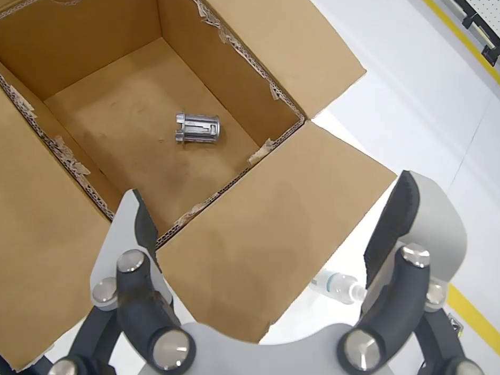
Could you work out the distance between the short metal cylinder at (195, 128) and the brown box at (98, 33), in inches? Leave out the unit.
7.7

Give the true size of the short metal cylinder at (195, 128) along its longest axis. Answer in inches. Leave out the unit.
2.5

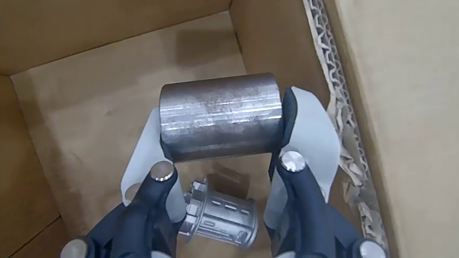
Could you work out the distance between the short metal cylinder at (222, 217) and the grey metal cylinder at (219, 116), in inches? Leave out the unit.
5.9

Give the true size of the grey metal cylinder at (219, 116) along its longest axis. Answer in inches. Leave out the unit.
2.0

